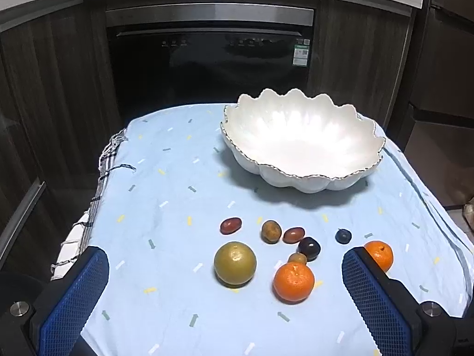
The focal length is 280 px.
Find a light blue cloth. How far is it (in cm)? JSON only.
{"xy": [229, 353], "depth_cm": 23.9}
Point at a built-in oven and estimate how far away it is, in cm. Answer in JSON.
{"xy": [210, 57], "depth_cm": 76.3}
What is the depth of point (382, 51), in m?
0.72
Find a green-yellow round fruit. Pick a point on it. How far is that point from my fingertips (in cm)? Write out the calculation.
Where the fingertips would meet: at (224, 242), depth ≈ 13.1 cm
Green-yellow round fruit: at (234, 263), depth ≈ 28.8 cm
Forward = object depth - fingertip depth = 28.8 - 13.1 = 15.7 cm
Right of the fingertips ≈ 1.0 cm
Down from the fingertips ≈ 6.5 cm
Straight-line distance = √(forward² + right² + down²) = √(15.7² + 1.0² + 6.5²) = 17.0 cm
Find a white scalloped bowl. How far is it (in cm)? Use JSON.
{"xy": [302, 143], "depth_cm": 52.9}
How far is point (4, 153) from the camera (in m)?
0.39
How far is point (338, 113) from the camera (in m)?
0.54
